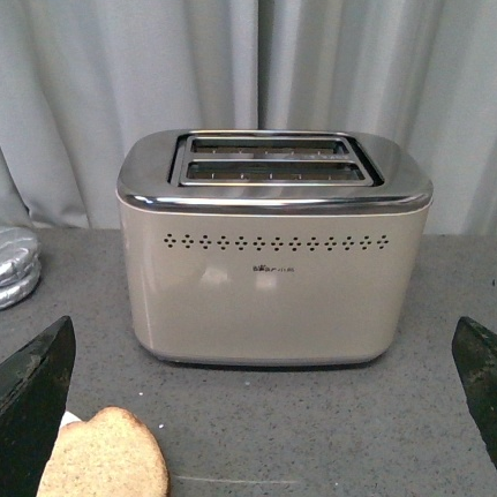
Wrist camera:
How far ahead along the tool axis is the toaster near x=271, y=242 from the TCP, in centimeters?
It's 21.4 cm.

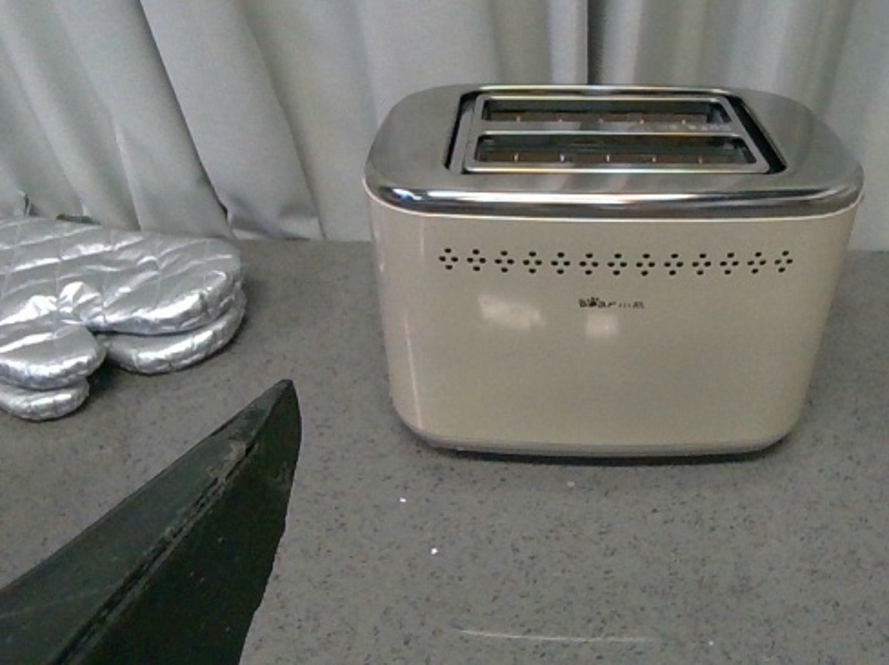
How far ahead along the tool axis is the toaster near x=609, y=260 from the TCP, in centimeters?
It's 21.5 cm.

